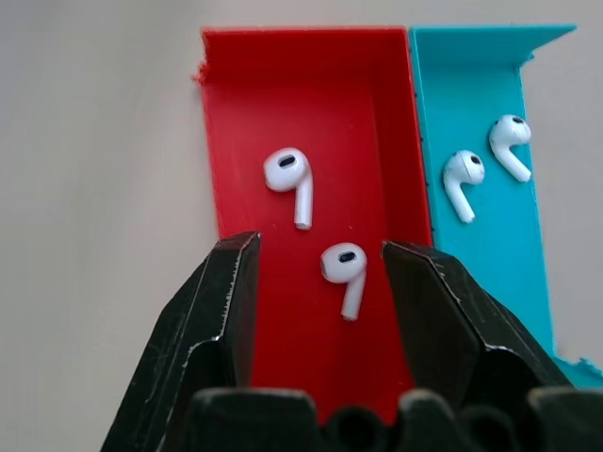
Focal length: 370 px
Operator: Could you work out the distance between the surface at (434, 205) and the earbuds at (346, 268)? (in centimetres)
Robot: About 4.0 cm.
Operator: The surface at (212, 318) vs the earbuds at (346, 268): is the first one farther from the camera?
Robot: no
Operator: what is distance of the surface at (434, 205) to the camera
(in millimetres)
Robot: That's 134 mm.
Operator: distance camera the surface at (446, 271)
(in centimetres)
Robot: I'd say 7.4 cm.
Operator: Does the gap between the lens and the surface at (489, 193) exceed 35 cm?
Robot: no
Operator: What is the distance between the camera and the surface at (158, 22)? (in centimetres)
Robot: Estimated at 14.3 cm.
